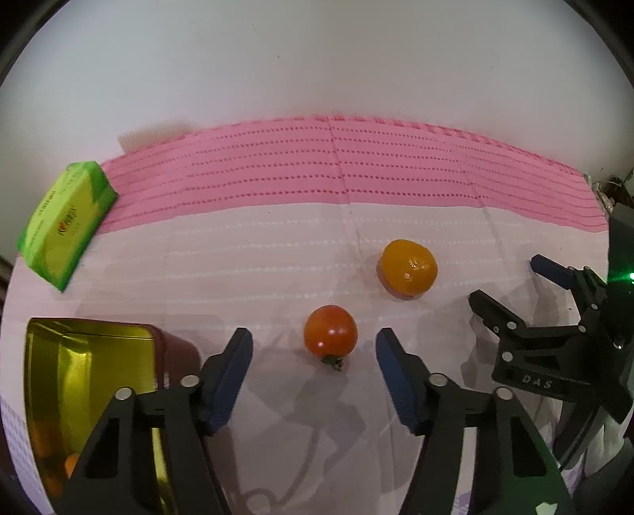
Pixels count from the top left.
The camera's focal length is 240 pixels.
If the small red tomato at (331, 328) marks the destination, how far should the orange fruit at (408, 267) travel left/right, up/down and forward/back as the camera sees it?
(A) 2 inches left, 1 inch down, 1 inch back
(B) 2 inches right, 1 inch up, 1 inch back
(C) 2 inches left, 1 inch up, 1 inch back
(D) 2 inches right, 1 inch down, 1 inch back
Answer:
(A)
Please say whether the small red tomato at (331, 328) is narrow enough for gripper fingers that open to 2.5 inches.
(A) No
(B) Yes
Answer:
(B)
